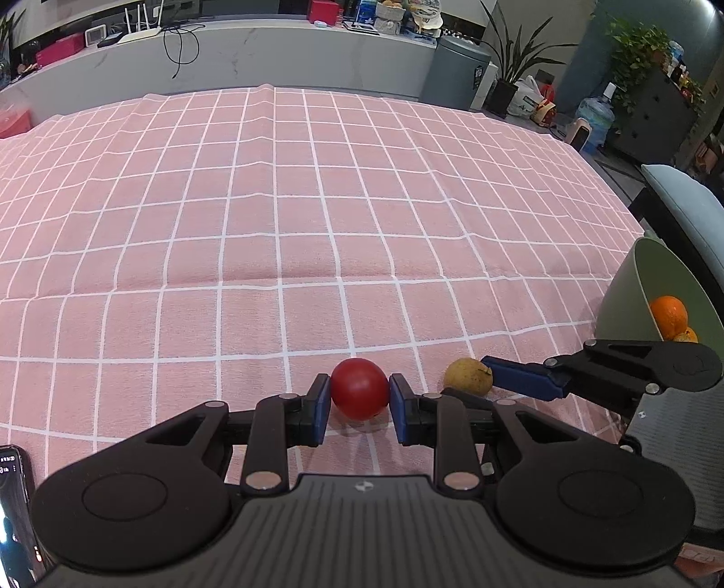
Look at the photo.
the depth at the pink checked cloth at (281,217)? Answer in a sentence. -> From the lens, the pink checked cloth at (281,217) is about 24.4 centimetres away.
